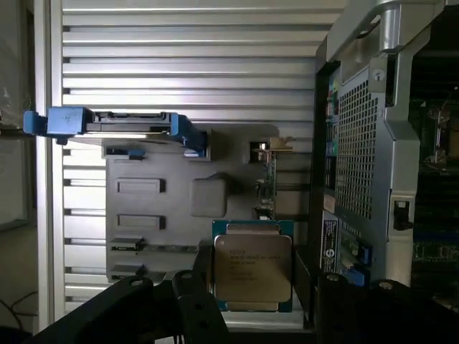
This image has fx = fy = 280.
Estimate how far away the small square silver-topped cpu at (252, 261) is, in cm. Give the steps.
Physical span ~ 3.2 cm
Edges: (252, 234), (252, 302)
Span in pixels = 302 - 234 = 68 px
Distance from the camera = focal length * physical span / span in pixels = 280 * 3.2 / 68 = 13.2 cm
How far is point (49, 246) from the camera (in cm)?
38.0
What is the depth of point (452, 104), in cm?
32.4
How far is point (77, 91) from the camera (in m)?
0.367
